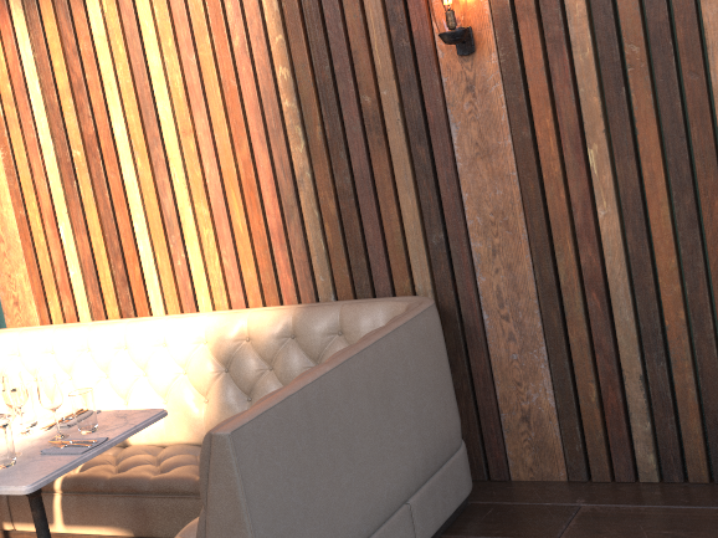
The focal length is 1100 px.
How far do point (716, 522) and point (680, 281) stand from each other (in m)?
0.88

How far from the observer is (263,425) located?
325 centimetres

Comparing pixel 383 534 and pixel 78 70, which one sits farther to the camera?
pixel 78 70

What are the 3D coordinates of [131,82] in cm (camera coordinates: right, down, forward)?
(-108, -88, 514)

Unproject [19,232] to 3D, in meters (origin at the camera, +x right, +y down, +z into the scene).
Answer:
(-1.77, -0.19, 5.68)

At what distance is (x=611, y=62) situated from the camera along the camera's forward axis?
411cm

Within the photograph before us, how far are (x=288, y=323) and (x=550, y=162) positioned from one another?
134cm

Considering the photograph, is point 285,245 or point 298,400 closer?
point 298,400

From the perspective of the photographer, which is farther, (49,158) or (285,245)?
(49,158)

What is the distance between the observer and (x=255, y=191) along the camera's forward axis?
4958mm

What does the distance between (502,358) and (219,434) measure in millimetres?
1792

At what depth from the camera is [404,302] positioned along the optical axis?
4529 millimetres

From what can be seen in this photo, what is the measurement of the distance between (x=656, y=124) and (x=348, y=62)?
1296mm

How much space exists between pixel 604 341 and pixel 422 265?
31.9 inches

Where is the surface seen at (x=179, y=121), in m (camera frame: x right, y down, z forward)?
(-0.83, -0.69, 5.06)

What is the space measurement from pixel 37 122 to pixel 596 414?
10.0 ft

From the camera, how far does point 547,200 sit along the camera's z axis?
435 cm

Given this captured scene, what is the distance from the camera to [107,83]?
520cm

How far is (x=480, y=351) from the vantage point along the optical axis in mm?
4624

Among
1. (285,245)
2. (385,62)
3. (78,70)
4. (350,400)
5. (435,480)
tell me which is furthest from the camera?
(78,70)

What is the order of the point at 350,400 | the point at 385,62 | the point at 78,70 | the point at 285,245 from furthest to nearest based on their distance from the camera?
1. the point at 78,70
2. the point at 285,245
3. the point at 385,62
4. the point at 350,400

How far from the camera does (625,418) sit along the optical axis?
4415 millimetres

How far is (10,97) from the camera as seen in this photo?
18.1 ft
